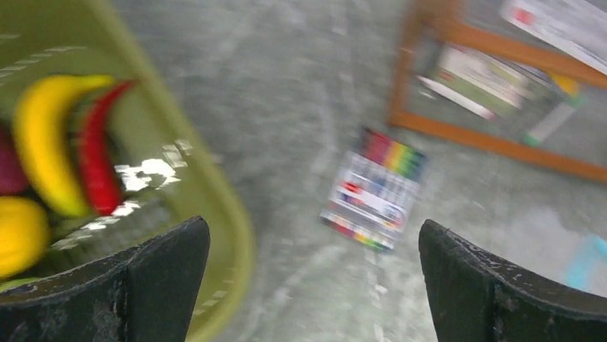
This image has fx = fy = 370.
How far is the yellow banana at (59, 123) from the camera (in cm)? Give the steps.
Physical span ≈ 13.7 cm
Edges: (45, 201), (68, 75)
Span in pixels = √((68 - 45)² + (201 - 75)²) = 128 px
Depth = focal length × physical span / span in pixels = 370 × 13.7 / 128 = 39.6 cm
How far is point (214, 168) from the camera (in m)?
0.283
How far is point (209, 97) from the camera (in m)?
0.469
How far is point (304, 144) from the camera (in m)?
0.476
